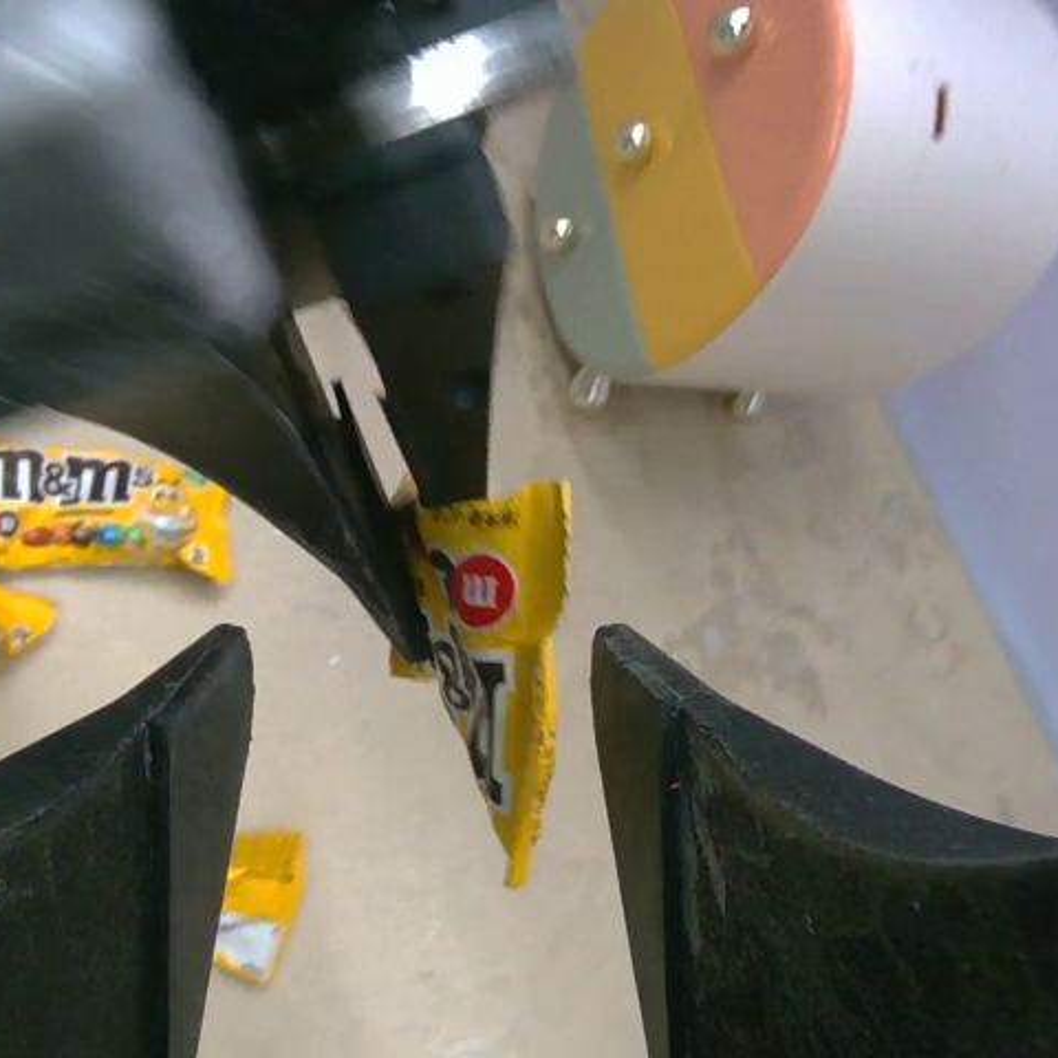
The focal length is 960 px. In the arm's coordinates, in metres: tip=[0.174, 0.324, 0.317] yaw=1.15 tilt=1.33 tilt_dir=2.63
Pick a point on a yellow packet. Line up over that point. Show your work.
Yellow packet: at (47, 505)
Where the gripper would land: (164, 850)
Offset right in the image ≈ -0.071 m
Offset up in the image ≈ 0.145 m
Image right, in the arm's axes = (cos(yaw), sin(yaw)) = (cos(1.15), sin(1.15)) = (0.408, 0.913)
Image up, in the arm's axes = (-sin(yaw), cos(yaw)) = (-0.913, 0.408)
Move = offset right × image right + offset up × image up = -0.071 × (0.408, 0.913) + 0.145 × (-0.913, 0.408) = (-0.161, -0.006) m
Target = tip + move = (0.174, 0.324) + (-0.161, -0.006) = (0.013, 0.318) m
Length of the move = √((-0.161)² + (-0.006)²) = 0.161 m
Lined up to begin with (within 0.02 m)? 0.161 ≥ 0.02, so no
